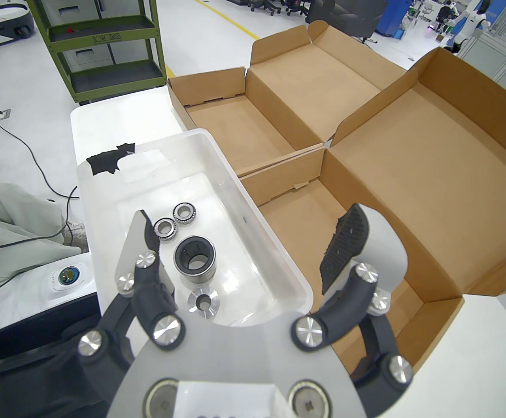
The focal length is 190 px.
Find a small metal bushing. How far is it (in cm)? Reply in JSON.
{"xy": [194, 254], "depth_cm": 26.9}
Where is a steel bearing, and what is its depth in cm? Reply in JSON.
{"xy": [185, 212], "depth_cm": 33.4}
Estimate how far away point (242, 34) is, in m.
2.34
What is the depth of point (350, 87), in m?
0.42
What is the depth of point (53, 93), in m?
1.35
